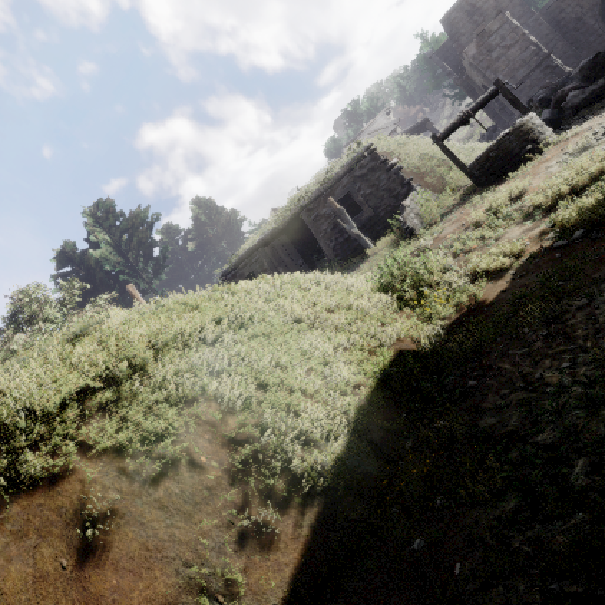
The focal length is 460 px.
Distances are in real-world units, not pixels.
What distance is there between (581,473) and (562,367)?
1314mm

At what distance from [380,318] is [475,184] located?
22.4ft

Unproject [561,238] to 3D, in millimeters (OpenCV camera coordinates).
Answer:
(3472, -886, 6627)

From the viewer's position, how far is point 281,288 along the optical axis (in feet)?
25.7

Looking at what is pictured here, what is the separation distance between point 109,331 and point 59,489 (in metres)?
2.12

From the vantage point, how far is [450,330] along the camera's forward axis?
6.58 meters

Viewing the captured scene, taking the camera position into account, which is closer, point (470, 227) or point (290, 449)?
point (290, 449)

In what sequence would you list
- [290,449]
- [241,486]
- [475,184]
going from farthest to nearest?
[475,184]
[290,449]
[241,486]

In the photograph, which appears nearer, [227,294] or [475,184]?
[227,294]

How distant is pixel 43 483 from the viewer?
383 centimetres

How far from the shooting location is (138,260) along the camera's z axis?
35.9 metres

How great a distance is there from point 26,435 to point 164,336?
176cm

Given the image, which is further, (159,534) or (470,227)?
(470,227)

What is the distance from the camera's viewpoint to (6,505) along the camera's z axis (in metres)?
3.61

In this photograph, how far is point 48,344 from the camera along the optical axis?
5.25 metres

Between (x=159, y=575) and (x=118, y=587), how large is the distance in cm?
32

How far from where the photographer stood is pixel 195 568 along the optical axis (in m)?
3.76

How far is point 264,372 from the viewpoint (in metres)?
5.44

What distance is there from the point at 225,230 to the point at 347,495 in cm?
5409

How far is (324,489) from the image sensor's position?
4423mm

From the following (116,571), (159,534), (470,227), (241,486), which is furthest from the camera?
(470,227)

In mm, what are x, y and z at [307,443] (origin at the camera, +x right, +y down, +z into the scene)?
(30, 1445, 4836)

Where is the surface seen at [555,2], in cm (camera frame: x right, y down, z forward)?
(1678, -2019, 3187)
